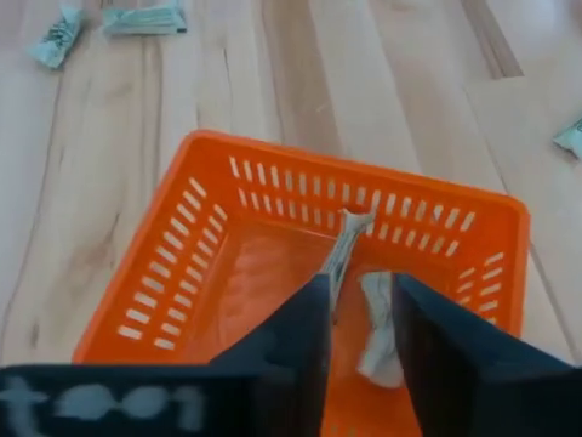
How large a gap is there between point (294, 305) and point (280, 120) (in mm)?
190

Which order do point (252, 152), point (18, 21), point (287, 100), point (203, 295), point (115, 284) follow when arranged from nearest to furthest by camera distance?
point (115, 284)
point (252, 152)
point (203, 295)
point (287, 100)
point (18, 21)

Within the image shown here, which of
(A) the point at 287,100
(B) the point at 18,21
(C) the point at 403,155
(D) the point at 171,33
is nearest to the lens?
(C) the point at 403,155

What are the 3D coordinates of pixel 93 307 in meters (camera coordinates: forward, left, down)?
(0.216, 0.103, 0.047)

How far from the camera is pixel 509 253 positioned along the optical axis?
0.486 feet

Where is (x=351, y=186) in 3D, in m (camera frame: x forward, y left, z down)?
(0.176, -0.027, -0.014)

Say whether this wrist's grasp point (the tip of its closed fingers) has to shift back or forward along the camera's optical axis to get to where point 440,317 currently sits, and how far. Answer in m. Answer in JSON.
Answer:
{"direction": "back", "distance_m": 0.034}

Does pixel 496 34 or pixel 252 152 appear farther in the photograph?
pixel 496 34

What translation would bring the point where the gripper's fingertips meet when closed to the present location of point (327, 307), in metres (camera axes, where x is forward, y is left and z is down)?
(-0.025, 0.013, -0.001)

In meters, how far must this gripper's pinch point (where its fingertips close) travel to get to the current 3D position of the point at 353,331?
0.092

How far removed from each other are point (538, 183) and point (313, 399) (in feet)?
0.693

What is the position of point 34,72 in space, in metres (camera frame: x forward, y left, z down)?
(0.298, 0.183, -0.105)

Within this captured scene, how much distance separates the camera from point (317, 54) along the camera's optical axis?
0.908 ft

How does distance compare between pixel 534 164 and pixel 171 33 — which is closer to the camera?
pixel 534 164

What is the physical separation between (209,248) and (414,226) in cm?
10.5

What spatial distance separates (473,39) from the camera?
10.52 inches

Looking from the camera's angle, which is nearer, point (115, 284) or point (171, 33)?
point (115, 284)

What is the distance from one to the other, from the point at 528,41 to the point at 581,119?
75mm

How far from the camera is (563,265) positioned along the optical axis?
19.4 centimetres

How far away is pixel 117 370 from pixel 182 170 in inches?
6.01

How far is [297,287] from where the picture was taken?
0.206m

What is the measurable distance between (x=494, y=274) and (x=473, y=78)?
6.15 inches

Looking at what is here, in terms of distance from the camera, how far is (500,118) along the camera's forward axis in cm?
23.7

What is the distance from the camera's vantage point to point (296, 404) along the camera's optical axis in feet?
0.165

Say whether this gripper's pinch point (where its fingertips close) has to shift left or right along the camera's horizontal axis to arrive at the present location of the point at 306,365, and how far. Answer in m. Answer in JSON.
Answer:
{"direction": "left", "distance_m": 0.018}

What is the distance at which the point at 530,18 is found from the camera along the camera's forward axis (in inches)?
10.63

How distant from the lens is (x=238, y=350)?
64 millimetres
